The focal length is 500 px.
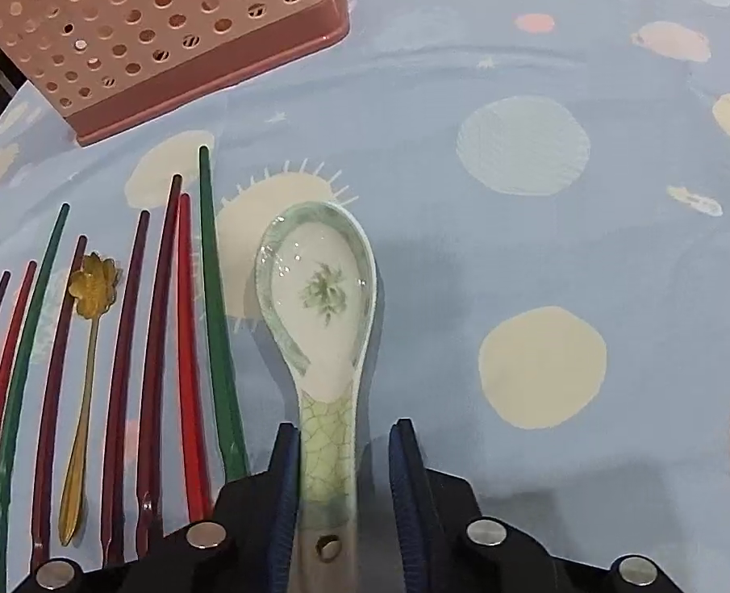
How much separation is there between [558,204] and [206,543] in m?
0.136

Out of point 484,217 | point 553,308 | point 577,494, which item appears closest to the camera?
point 577,494

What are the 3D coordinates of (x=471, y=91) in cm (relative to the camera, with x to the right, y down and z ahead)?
(4.3, -8.2, 18.6)

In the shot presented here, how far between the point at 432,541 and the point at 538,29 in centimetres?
21.6

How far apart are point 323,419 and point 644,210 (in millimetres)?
117

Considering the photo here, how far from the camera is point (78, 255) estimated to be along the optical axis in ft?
0.694

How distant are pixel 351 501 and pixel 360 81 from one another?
173mm

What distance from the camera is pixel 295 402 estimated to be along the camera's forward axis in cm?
14.4

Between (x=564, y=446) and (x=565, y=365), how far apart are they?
2.2 cm

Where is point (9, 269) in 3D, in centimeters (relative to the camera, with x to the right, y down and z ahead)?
(-20.2, -1.7, 23.3)

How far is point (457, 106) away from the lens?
183mm

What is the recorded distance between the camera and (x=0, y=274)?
9.20 inches

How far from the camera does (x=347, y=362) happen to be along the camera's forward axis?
0.140 m

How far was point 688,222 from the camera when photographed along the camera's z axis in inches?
5.22

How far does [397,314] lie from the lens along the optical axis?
14.8 centimetres

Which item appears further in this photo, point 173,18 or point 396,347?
point 173,18

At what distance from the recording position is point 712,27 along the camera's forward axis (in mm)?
175

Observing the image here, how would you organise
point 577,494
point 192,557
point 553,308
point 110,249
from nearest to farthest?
point 192,557, point 577,494, point 553,308, point 110,249

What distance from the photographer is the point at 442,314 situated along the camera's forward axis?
0.144m

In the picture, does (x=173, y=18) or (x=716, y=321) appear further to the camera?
(x=173, y=18)

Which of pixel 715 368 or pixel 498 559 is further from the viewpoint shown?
pixel 715 368

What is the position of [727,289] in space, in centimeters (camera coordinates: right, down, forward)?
(10.7, -0.3, 11.9)

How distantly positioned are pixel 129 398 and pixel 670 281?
0.599ft
